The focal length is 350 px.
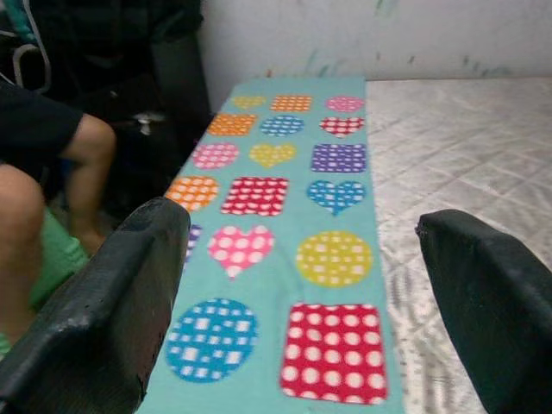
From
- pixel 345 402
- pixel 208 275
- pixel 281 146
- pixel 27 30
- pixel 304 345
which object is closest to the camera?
pixel 345 402

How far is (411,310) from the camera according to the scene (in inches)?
21.01

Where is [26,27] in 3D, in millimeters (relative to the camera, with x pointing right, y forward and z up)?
(-837, 1158, 585)

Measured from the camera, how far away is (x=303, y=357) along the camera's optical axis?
1.588 ft

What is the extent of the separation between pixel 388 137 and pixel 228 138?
0.443 metres

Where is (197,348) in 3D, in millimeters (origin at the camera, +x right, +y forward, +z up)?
(-118, 509, -213)

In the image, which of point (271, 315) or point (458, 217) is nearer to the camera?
point (458, 217)

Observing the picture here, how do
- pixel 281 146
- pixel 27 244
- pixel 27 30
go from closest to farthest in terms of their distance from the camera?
pixel 27 244
pixel 281 146
pixel 27 30

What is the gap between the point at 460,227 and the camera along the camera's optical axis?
8.4 centimetres

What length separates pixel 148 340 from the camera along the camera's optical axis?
0.071 meters

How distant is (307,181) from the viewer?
0.813 metres

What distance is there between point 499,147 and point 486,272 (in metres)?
0.955

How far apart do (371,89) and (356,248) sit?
2.551ft

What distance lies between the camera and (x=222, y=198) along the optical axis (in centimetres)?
78.9

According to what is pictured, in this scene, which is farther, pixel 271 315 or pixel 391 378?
pixel 271 315

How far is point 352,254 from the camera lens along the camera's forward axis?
62.8 centimetres

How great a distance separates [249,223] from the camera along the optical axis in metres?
0.716

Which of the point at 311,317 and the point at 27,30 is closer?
the point at 311,317

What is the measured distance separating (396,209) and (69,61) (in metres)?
1.025

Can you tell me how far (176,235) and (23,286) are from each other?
900 millimetres

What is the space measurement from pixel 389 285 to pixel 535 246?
0.275 meters

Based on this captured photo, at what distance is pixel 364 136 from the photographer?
0.960 m

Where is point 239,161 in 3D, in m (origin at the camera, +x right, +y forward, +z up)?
(-0.099, 0.902, 0.107)
